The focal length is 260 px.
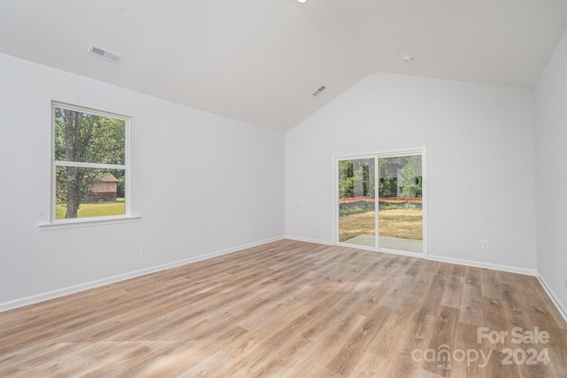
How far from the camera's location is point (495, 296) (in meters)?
3.00

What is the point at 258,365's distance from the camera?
1.83 metres

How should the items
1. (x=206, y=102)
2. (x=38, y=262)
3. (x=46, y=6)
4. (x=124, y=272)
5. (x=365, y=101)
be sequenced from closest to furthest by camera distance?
(x=46, y=6)
(x=38, y=262)
(x=124, y=272)
(x=206, y=102)
(x=365, y=101)

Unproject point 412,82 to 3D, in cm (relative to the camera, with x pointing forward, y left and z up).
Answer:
(468, -235, 193)

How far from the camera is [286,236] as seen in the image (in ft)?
21.1

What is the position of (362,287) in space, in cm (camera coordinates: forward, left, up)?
(329, -101, -125)

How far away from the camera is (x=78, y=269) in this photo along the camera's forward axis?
3.14m

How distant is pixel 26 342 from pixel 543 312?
4.76 metres

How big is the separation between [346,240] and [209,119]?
372 cm

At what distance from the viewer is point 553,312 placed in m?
2.58

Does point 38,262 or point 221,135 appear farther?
point 221,135

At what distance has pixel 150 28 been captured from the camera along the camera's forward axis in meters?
2.84

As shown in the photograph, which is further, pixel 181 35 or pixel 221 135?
pixel 221 135

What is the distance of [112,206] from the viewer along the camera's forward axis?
141 inches

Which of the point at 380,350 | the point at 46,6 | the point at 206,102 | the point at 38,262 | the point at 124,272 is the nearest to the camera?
the point at 380,350

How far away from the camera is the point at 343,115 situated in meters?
5.55

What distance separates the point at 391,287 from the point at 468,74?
331cm

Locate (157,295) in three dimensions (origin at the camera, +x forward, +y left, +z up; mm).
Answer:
(3045, 1497, -1258)

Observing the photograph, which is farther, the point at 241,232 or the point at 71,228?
the point at 241,232

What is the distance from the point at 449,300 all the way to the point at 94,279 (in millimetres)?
4285

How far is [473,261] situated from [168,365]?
4.49 metres

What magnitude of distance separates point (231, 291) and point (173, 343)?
42.9 inches

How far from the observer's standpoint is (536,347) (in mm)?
2035
